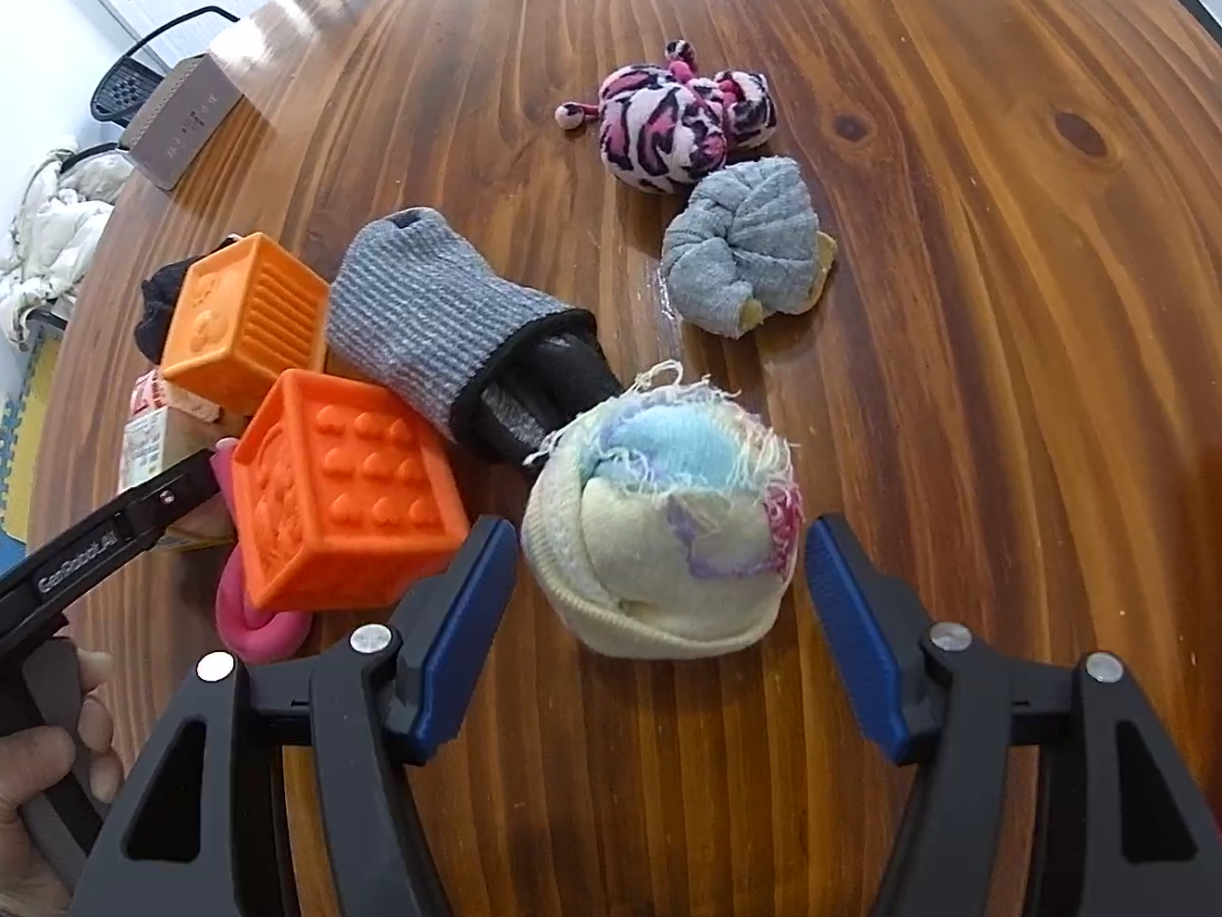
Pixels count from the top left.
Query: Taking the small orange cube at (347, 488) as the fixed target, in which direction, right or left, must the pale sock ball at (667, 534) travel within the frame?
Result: left
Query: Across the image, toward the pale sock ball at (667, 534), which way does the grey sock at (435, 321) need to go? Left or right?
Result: right
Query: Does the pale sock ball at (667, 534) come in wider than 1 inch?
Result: Yep
